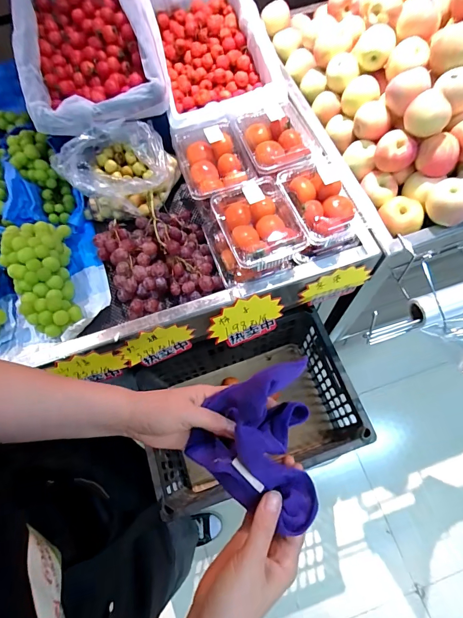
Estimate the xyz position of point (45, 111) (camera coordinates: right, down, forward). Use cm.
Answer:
(-37.1, -39.5, 70.4)

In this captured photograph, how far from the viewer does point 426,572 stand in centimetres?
113.5

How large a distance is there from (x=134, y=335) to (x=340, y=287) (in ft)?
1.394

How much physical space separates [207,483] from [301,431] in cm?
30.2

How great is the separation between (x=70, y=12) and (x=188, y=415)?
3.210ft

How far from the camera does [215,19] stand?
88.7 centimetres

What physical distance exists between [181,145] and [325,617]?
1428mm

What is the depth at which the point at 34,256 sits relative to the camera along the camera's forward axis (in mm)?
673

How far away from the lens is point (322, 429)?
1010 millimetres

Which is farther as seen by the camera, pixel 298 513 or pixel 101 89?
pixel 101 89

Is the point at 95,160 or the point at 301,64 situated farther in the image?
the point at 301,64

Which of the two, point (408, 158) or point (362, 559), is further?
point (362, 559)

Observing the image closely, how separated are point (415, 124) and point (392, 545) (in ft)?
4.131

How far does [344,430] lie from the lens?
2.988 feet

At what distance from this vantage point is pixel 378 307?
1076mm

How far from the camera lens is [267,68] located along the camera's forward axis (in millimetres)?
812

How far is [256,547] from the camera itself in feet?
0.996

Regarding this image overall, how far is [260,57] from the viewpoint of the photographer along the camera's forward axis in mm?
827

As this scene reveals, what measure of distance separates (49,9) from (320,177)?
0.805 metres

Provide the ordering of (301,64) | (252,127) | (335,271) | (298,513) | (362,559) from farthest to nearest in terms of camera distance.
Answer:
(362,559) → (301,64) → (252,127) → (335,271) → (298,513)

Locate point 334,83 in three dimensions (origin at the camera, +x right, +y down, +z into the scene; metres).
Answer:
(0.243, -0.532, 0.830)

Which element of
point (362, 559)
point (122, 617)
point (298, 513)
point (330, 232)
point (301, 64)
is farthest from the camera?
point (362, 559)

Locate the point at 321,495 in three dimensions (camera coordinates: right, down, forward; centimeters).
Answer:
(32.4, 66.8, 126.0)
